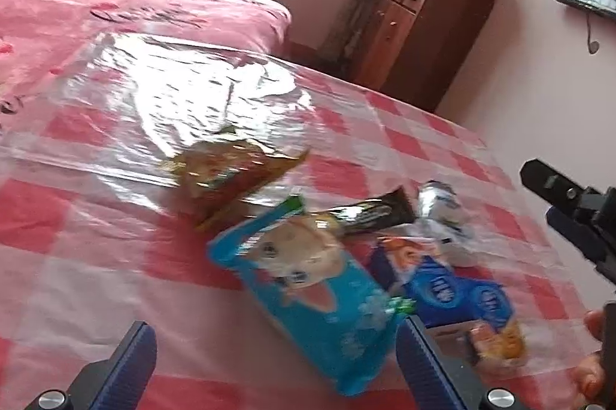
What's the biggest dimension of the light-blue snack bag at pixel (x=296, y=267) in cm? 10.4
The light-blue snack bag at pixel (x=296, y=267) is how far from the camera in cm? 18.9
